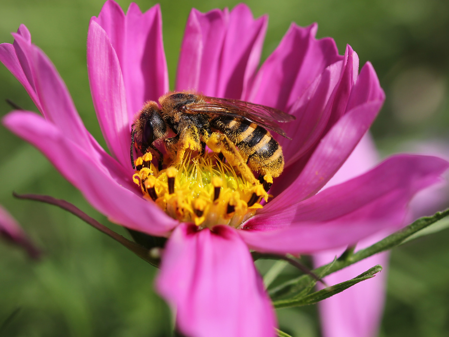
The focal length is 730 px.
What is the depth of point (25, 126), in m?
0.045
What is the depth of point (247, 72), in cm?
6.8
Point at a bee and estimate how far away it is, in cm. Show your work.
Pixel: (213, 132)
Edge pixels: (135, 119), (288, 137)
Apparent size = √((288 - 135)² + (137 - 119)²) = 154 px
Physical size ≈ 1.5 cm
Distance from the camera = focal length · physical size / apparent size = 730 · 1.5 / 154 = 7.1 cm
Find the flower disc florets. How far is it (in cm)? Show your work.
Pixel: (200, 191)
Edge pixels: (133, 175), (266, 201)
Apparent size = √((266 - 133)² + (201 - 175)²) = 136 px
Physical size ≈ 1.2 cm
Distance from the camera = focal length · physical size / apparent size = 730 · 1.2 / 136 = 6.4 cm
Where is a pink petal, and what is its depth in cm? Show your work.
Pixel: (345, 208)
Edge pixels: (252, 247), (447, 166)
Apparent size = √((447 - 252)² + (247 - 166)²) = 211 px
Physical size ≈ 1.5 cm
Distance from the camera = focal length · physical size / apparent size = 730 · 1.5 / 211 = 5.2 cm
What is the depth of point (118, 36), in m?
0.063
